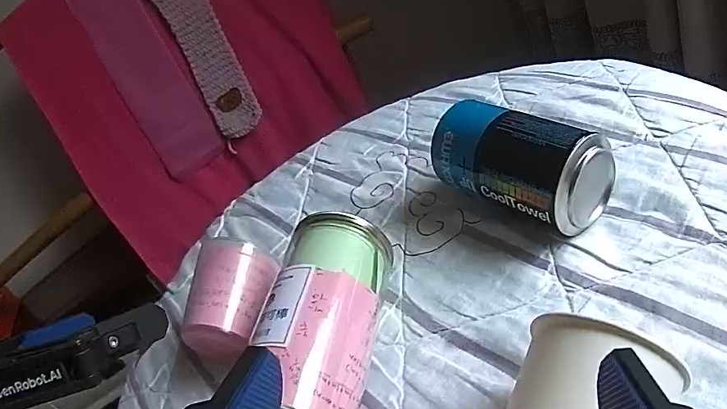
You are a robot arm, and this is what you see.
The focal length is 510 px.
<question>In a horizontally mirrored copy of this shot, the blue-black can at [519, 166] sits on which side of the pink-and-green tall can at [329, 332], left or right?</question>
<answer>left</answer>
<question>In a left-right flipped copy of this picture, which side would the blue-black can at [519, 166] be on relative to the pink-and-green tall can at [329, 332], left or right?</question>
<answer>left</answer>
